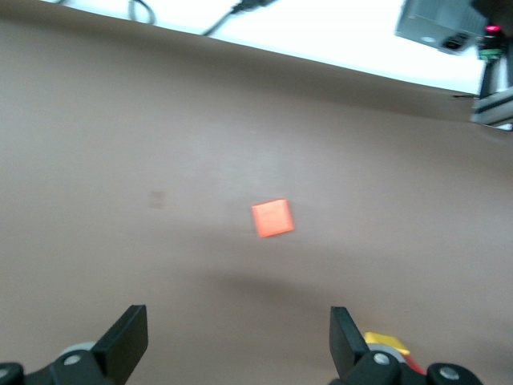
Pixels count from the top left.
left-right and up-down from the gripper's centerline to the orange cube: Right: 2.8 cm and up: 0.6 cm
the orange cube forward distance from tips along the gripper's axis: 30.3 cm
